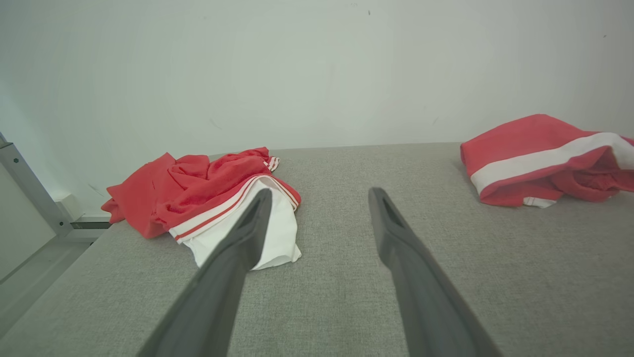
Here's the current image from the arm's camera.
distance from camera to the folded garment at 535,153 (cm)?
~27.5 centimetres
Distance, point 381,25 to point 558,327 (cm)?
~59.6 centimetres
